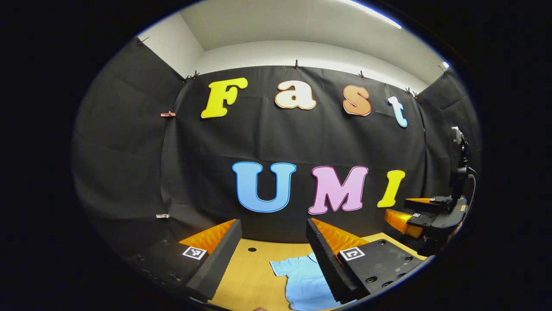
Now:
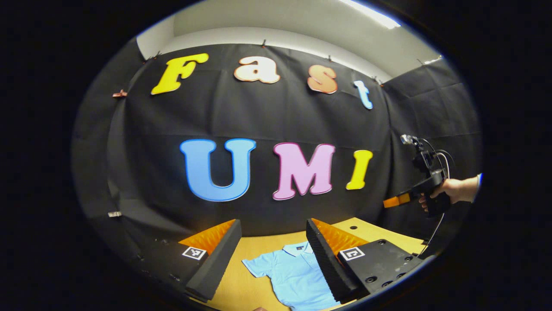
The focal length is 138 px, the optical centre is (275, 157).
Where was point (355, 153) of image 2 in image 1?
[388, 173]
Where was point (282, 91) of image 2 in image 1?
[319, 116]
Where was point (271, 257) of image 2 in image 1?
[295, 261]
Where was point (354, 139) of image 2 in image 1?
[388, 160]
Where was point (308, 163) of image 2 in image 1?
[342, 184]
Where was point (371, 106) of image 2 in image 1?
[405, 123]
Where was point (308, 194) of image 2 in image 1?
[340, 210]
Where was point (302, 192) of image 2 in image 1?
[335, 209]
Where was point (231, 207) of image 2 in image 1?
[273, 218]
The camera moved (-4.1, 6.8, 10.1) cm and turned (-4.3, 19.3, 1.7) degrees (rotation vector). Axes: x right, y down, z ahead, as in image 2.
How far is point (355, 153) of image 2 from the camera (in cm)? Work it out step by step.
Same point in image 1: (388, 173)
Lens distortion: too large to triangulate
Depth ~ 75.7 cm
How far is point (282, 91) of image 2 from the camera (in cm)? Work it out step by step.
Same point in image 1: (319, 116)
Lens distortion: too large to triangulate
Depth ~ 63.6 cm
